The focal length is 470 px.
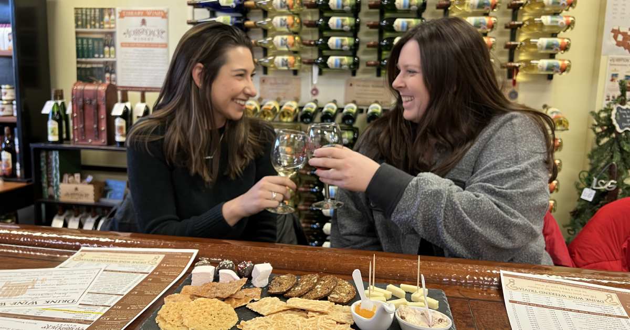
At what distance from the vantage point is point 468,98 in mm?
1579

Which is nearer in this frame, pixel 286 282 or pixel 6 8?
pixel 286 282

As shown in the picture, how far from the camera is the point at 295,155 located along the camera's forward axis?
1358mm

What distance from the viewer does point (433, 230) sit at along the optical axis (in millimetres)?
1292

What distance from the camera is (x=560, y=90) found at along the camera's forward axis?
11.5 feet

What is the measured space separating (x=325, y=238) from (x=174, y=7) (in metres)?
2.34

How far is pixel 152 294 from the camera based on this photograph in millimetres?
909

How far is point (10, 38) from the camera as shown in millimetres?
3787

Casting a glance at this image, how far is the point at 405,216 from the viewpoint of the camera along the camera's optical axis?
1277mm

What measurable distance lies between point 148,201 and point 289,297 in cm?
101

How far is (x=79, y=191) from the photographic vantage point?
12.6ft

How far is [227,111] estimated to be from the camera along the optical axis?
6.22 ft

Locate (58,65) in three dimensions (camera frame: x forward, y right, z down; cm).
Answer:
(422, -232, -90)

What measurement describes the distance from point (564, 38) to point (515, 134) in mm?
2307

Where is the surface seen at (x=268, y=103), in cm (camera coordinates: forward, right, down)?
(357, -35, -47)

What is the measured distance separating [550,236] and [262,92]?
2.69 m

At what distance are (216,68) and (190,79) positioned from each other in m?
0.11

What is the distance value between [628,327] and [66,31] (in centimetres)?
459

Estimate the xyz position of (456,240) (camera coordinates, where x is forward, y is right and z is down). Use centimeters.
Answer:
(129, 39, 21)

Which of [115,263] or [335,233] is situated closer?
[115,263]

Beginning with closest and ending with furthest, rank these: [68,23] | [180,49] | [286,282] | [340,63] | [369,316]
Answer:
[369,316] < [286,282] < [180,49] < [340,63] < [68,23]

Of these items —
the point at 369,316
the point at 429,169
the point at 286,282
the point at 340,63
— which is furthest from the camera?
the point at 340,63

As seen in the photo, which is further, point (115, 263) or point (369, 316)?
point (115, 263)
